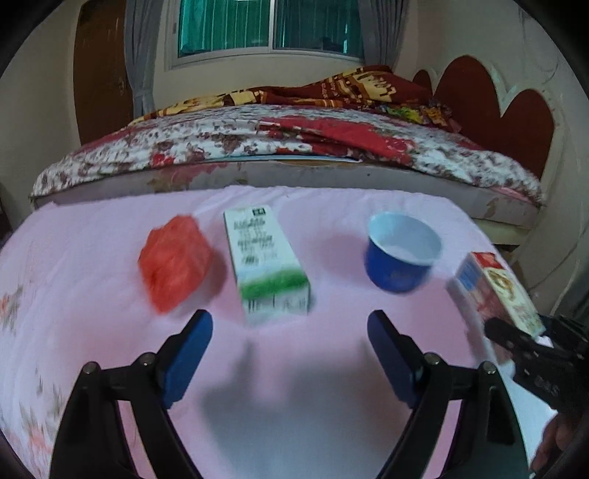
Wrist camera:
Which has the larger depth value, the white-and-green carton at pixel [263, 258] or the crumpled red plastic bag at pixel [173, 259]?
white-and-green carton

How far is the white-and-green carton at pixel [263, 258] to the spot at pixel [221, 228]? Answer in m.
0.120

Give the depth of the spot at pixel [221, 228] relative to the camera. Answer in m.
0.282

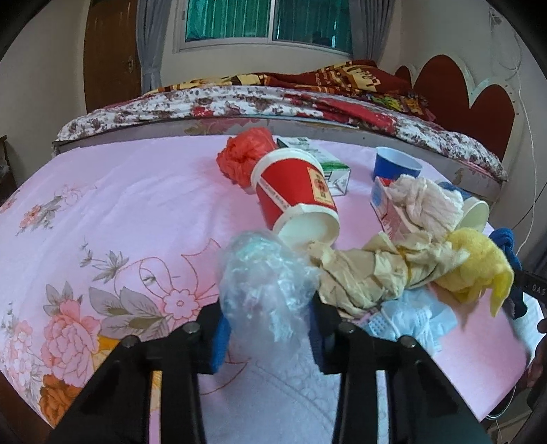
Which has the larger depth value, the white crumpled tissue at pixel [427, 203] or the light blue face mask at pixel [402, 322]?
white crumpled tissue

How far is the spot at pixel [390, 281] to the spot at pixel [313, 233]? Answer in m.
0.070

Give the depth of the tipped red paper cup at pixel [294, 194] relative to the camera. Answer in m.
0.155

